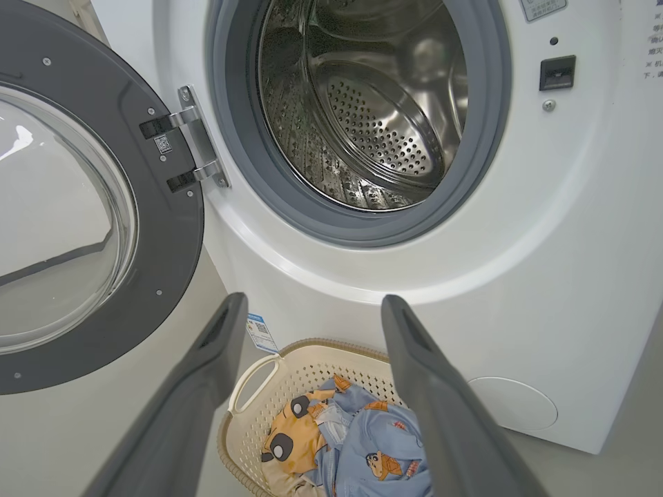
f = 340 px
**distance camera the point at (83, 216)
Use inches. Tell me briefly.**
In this image, the depth of the point at (83, 216) is roughly 14.7 inches.

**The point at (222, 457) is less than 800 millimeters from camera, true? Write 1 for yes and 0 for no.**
1

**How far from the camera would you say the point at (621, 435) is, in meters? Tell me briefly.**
Seen from the camera, the point at (621, 435) lies at a depth of 0.442 meters.

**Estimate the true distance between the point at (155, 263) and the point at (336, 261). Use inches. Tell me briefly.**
The 3D distance between the point at (155, 263) and the point at (336, 261) comes to 9.7 inches.

